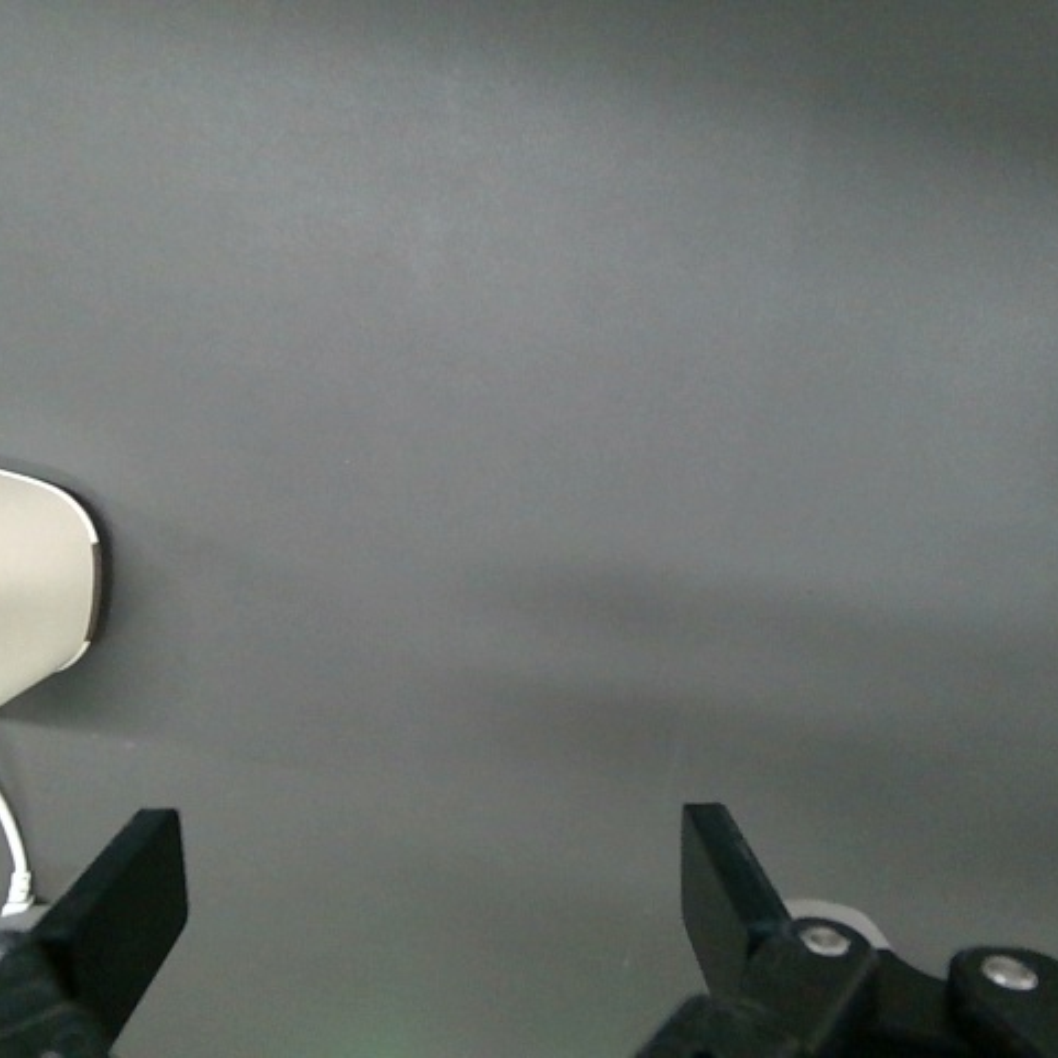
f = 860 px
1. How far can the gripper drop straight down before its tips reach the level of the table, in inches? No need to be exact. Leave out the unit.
16
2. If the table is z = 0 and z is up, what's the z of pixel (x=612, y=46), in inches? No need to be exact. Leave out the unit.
0
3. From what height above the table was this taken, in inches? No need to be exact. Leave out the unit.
21
